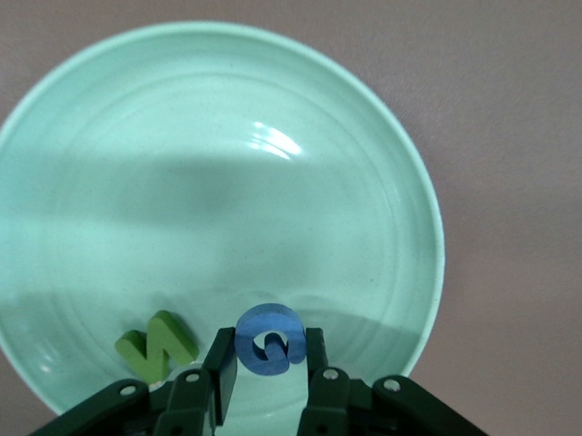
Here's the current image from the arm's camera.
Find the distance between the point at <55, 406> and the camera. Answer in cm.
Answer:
16.0
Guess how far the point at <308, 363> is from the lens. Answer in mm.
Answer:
128
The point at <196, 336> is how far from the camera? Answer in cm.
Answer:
17.5
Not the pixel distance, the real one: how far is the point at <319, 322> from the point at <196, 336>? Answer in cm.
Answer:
6.2
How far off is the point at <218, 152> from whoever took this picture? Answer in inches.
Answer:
6.2
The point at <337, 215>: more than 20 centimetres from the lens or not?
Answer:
No.
